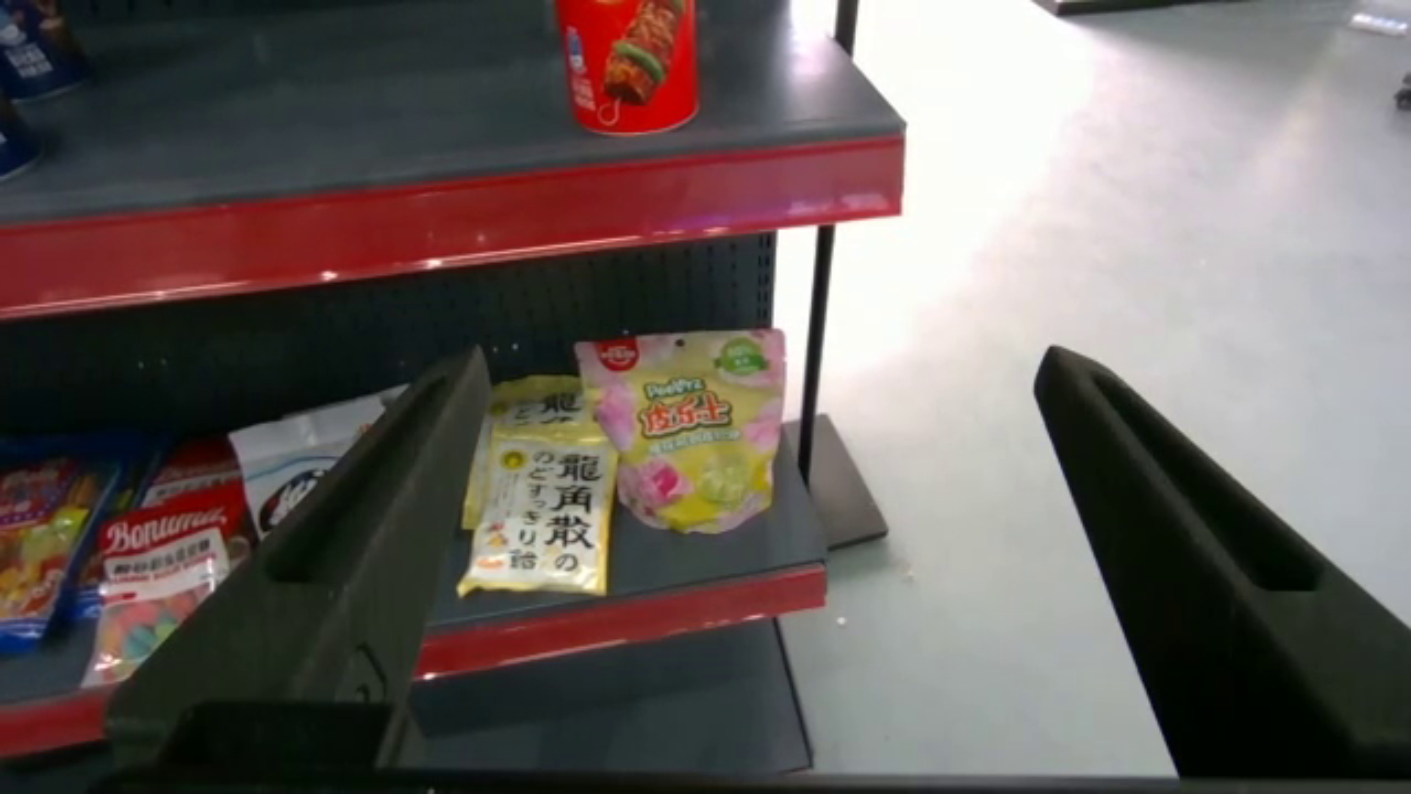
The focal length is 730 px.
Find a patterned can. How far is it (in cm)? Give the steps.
Location: (629, 36)
Endpoints: (567, 67), (695, 67)
Apparent span = 695 - 567 = 128 px
Actual span: about 6.3 cm
Depth = focal length * actual span / apparent span = 730 * 6.3 / 128 = 35.9 cm
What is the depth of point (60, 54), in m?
0.427
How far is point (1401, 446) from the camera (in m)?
1.548
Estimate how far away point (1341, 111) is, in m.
2.630
